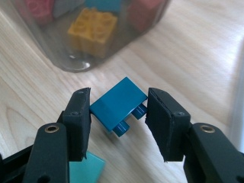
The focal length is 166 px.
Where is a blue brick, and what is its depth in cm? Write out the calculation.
Location: (117, 104)
Endpoints: (102, 124), (140, 89)
Apparent span = √((140 − 102)² + (124 − 89)²) = 52 px
Actual span ≈ 2.9 cm
Depth = focal length × actual span ÷ apparent span = 166 × 2.9 ÷ 52 = 9.3 cm
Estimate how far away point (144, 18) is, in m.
0.138
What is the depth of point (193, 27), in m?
0.163
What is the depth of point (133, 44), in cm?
15.5
